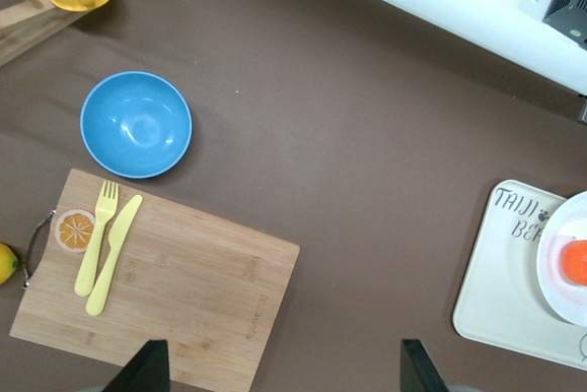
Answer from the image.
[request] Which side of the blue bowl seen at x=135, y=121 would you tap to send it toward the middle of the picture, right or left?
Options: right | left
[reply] left
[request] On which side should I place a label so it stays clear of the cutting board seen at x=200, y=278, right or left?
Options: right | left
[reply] right
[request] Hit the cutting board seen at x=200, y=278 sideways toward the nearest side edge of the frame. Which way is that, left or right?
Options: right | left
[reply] left
